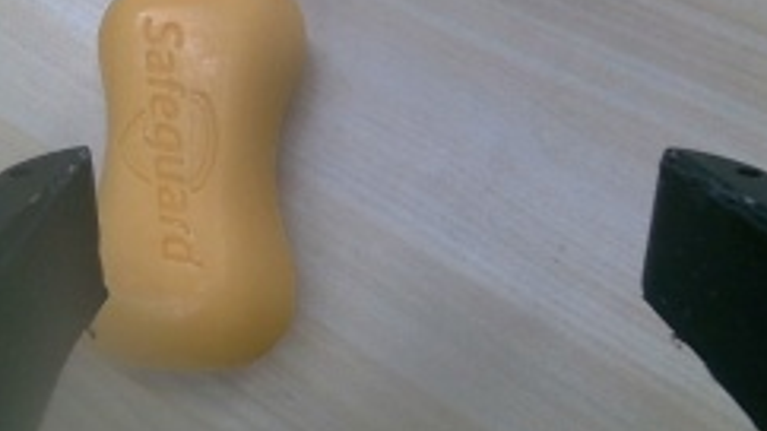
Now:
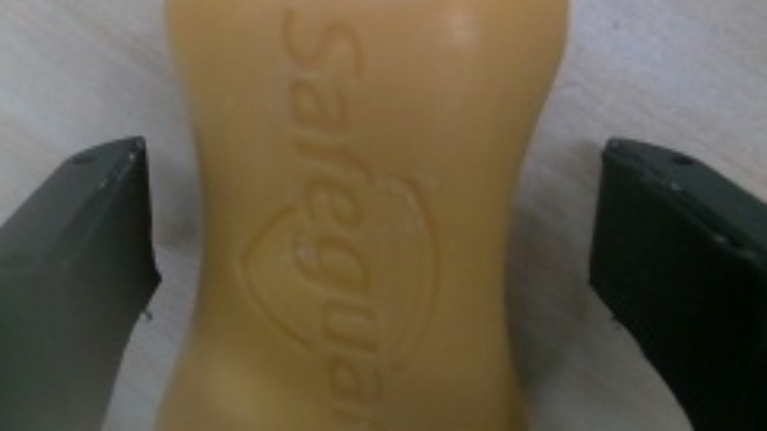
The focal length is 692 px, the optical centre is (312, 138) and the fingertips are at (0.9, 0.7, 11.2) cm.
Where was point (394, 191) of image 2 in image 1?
[194, 98]
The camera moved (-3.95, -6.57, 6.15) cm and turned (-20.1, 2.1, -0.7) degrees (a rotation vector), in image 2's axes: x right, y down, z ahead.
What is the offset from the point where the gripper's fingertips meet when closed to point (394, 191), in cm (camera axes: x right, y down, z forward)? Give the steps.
In image 1: (194, 98)
Lens distortion: small
Without the rotation = (194, 98) rotated by (20.1, -2.1, 0.7) degrees = (158, -165)
Disparity in y = -165 - 191 = -356 px
Pixels from centre = -165 - 138 = -303 px
Depth = (focal length * move down - pixels from centre * move ahead) / disparity = (692 * (-6.57) - (-303) * 6.15) / (-356) = (-4546.44 - (-1863.45)) / (-356) = -2682.99 / (-356) = 7.5 cm
Right of the camera = (x - centre x) * depth / focal length = (394 - 312) * 7.5 / 692 = 0.9 cm
Down from the camera = (y - centre y) * depth / focal length = (191 - 138) * 7.5 / 692 = 0.6 cm
Offset = (right, down, depth) - fingertips = (0.9, 0.6, 7.5) - (0.9, 0.7, 11.2) = (0.0, -0.1, -3.7) cm
Would the fingertips close on that exact spot? maybe
